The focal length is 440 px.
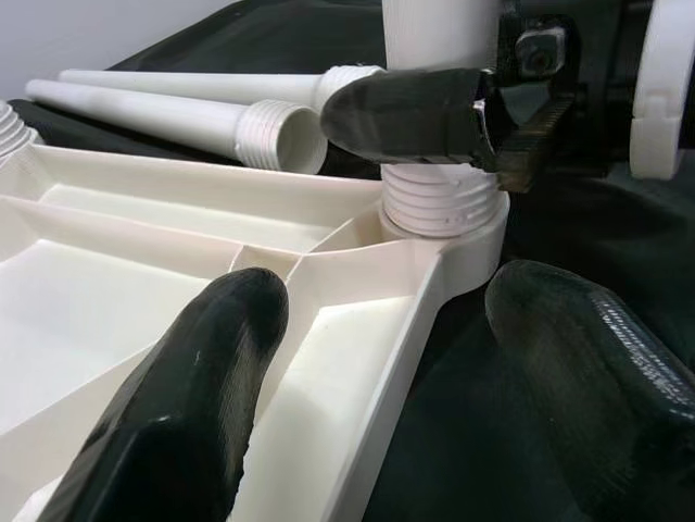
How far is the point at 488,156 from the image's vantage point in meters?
0.119

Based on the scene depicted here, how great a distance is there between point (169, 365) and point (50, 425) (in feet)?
0.409

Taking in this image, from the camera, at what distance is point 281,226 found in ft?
0.842

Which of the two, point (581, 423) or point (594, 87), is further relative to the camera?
point (594, 87)

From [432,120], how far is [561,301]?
6.6cm

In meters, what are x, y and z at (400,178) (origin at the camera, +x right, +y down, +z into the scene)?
(0.018, -0.031, 0.173)

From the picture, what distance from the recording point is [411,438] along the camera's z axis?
0.159m

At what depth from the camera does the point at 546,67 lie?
0.121m

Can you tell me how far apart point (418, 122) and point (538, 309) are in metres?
0.066

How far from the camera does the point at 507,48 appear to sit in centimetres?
12.6

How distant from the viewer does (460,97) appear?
0.115 m

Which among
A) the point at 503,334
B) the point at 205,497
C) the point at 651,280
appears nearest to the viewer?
the point at 205,497

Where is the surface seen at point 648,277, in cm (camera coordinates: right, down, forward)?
(12.7, 0.8, 19.1)

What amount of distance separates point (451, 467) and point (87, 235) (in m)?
0.244

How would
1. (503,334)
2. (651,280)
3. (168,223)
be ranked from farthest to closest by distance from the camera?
(168,223), (651,280), (503,334)

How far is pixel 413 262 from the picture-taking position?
0.189 meters

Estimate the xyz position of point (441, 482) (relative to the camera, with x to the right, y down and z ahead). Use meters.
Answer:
(0.029, 0.073, 0.145)

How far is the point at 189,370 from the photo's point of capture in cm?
6.2

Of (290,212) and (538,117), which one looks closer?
(538,117)

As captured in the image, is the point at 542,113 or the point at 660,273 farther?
the point at 660,273

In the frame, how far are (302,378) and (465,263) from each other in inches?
3.28

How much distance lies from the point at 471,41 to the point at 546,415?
0.351 ft

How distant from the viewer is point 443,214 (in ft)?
0.572
